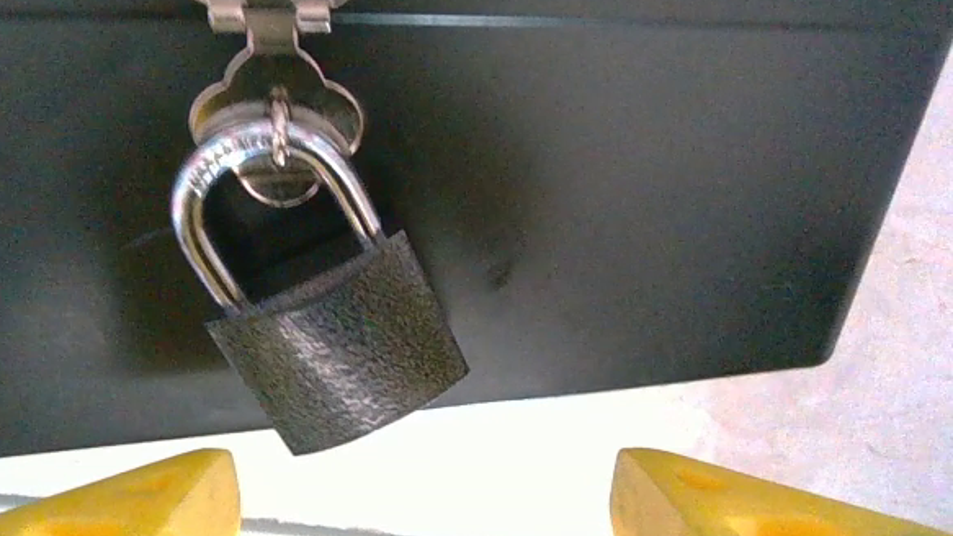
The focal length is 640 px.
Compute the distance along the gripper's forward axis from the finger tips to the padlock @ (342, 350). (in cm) Approx. 0.9 centimeters.
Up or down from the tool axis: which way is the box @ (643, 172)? It's up in the gripper's frame.
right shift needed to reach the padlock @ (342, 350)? no
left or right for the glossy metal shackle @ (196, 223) Left.
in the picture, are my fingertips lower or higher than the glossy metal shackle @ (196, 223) The fingertips are lower in the picture.
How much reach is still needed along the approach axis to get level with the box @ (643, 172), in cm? 3.1 centimeters.
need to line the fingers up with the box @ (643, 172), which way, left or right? Right, no doubt.
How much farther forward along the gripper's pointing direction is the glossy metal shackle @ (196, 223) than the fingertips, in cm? About 1.1 centimeters.
